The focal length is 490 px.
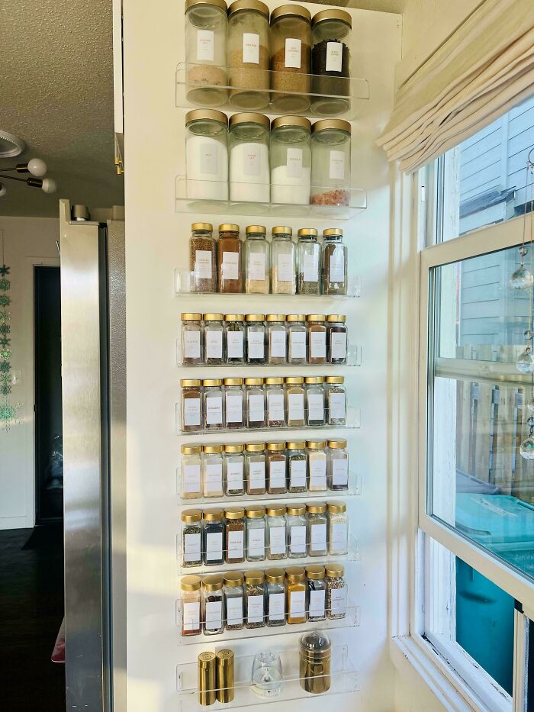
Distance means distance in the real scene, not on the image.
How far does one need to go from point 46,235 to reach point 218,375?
3.34 m

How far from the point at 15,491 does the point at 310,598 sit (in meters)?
3.47

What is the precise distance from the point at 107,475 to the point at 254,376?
1.78 ft

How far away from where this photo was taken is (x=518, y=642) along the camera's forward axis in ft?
3.45

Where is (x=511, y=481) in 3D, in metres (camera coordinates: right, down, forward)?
(0.54, 0.28, 1.08)

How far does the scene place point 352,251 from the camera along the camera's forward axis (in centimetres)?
144

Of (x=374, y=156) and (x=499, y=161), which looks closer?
(x=499, y=161)

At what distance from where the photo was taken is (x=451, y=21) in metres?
1.16

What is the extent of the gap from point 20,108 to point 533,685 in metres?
2.78

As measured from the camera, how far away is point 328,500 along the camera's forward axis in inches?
56.5

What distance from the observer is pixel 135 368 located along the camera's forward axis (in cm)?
133

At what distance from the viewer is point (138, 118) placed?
4.28ft

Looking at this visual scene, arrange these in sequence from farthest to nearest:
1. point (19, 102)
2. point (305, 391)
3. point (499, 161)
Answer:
point (19, 102)
point (305, 391)
point (499, 161)

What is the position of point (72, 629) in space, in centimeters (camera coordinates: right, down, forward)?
(-58, 82, 146)

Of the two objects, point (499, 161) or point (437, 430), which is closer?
point (499, 161)

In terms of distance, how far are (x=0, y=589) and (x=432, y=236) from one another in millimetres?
3185

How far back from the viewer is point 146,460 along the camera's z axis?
1342 millimetres

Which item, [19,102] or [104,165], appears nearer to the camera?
[19,102]

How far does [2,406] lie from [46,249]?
4.39 feet

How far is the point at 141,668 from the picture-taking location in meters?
1.36

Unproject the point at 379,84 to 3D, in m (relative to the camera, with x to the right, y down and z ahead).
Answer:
(0.33, -0.80, 1.43)

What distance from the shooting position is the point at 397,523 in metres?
1.48

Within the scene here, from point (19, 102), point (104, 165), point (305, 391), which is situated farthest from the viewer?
point (104, 165)
